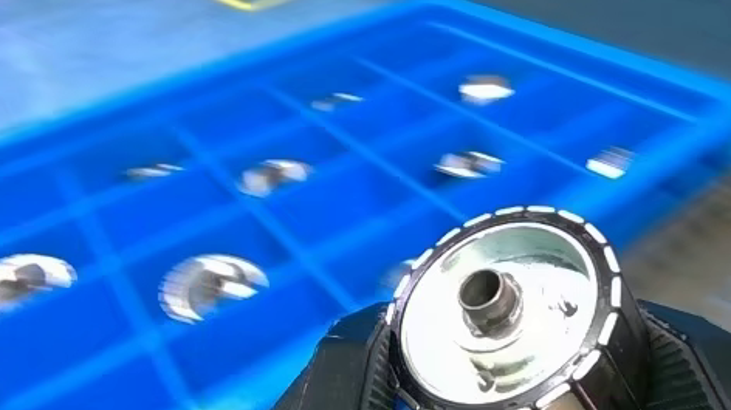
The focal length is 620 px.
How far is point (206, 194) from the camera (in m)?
0.293
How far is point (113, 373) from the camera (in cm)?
19.1
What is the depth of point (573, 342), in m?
0.078
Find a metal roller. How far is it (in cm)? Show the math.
Position in the image: (516, 321)
Edge pixels: (402, 397), (634, 300)
Apparent span = sqrt((634 - 402)**2 + (397 - 300)**2) = 251 px
Real span ~ 3.4 cm
Distance = focal length * real span / apparent span = 620 * 3.4 / 251 = 8.4 cm
